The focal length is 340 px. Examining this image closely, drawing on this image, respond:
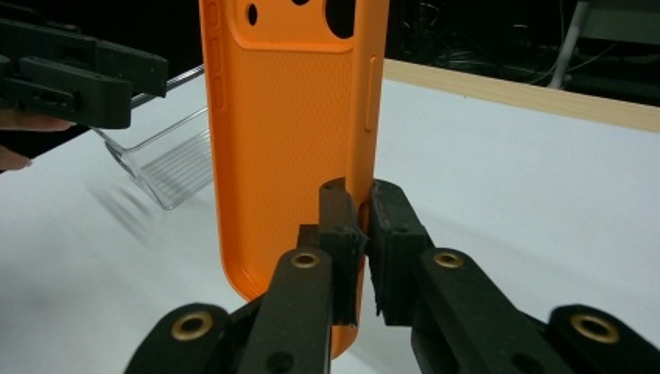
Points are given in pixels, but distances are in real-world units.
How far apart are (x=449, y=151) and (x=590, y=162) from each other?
0.386ft

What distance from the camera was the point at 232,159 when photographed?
0.127 metres

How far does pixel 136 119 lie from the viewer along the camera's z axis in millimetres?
467

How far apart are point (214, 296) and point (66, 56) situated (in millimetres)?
176

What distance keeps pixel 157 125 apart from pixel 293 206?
40.7 cm

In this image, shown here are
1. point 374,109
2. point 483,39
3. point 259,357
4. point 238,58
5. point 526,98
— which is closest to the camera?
point 259,357

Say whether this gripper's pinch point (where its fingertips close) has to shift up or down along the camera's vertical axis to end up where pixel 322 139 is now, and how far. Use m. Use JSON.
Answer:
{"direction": "up", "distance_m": 0.020}

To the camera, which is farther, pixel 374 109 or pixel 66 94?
pixel 66 94

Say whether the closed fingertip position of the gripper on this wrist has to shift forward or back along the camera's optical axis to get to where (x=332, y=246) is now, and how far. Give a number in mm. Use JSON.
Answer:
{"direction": "back", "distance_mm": 41}

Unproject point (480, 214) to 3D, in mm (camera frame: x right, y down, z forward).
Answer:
(120, 22, 269)

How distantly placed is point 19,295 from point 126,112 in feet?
0.738

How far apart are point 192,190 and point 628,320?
350 millimetres

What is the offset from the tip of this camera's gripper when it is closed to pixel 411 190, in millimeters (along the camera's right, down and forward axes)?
(64, -3, 186)

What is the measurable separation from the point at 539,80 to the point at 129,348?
71.92 inches

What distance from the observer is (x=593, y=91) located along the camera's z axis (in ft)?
4.820

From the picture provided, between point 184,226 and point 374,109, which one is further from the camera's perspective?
point 184,226

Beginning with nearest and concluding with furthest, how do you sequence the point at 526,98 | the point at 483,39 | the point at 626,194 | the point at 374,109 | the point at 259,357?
the point at 259,357
the point at 374,109
the point at 626,194
the point at 526,98
the point at 483,39

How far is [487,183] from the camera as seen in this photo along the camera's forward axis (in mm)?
292

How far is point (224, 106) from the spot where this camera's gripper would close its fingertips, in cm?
5.8

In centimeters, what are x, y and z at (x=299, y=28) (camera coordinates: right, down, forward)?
(-0.8, -4.3, 9.1)

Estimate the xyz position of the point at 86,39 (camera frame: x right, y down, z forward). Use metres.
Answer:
(-0.134, -0.081, 0.185)

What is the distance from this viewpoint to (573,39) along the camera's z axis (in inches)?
51.90

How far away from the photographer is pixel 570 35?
131.4 cm

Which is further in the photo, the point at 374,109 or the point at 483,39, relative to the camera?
the point at 483,39

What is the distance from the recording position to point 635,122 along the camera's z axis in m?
0.357

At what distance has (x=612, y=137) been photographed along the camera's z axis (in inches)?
12.22

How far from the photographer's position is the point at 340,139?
0.304ft
